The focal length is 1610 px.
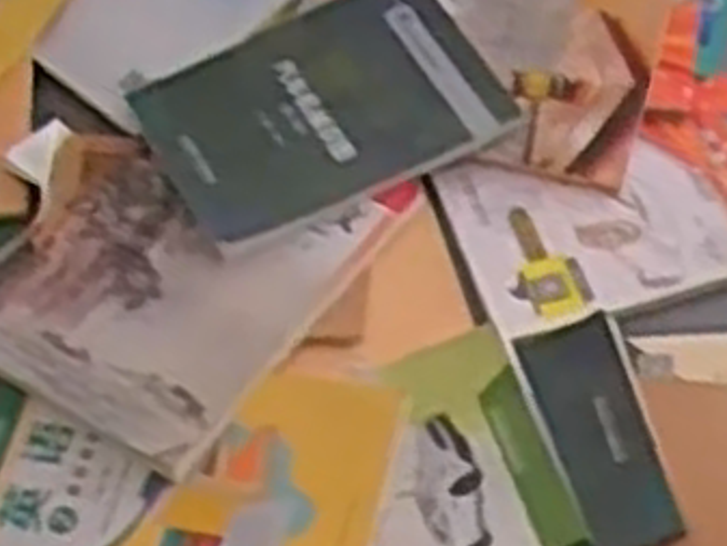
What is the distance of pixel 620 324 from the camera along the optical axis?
105.4 cm

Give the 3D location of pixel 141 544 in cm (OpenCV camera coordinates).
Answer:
(-13.9, 17.1, 101.9)

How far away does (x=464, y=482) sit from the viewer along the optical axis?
1.002 m

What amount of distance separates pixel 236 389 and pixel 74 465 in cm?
11.4

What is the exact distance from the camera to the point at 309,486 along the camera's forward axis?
40.28 inches

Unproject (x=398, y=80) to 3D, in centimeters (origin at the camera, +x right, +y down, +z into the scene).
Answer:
(2.6, -14.2, 119.8)

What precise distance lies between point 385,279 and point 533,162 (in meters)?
0.142

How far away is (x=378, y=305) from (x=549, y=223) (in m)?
0.135

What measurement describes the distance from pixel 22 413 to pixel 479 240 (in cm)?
33.0

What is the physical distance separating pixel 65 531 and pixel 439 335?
271 mm

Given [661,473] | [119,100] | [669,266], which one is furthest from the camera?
[119,100]

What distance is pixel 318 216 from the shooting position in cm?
112.6

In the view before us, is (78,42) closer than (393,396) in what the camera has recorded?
No

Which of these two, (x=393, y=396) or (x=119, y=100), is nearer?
(x=393, y=396)

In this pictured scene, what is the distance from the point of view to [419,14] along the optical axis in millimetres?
1226

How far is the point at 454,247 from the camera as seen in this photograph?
112.0 cm

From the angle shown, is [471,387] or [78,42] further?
[78,42]

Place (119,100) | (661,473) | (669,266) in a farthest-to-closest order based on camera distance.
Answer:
(119,100), (669,266), (661,473)

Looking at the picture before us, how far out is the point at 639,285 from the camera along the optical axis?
42.61 inches

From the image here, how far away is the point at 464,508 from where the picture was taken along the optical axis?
3.261 ft

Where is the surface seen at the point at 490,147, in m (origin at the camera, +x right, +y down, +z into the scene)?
(0.092, -0.091, 1.165)

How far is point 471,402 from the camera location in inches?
41.09

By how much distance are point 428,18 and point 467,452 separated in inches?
14.56
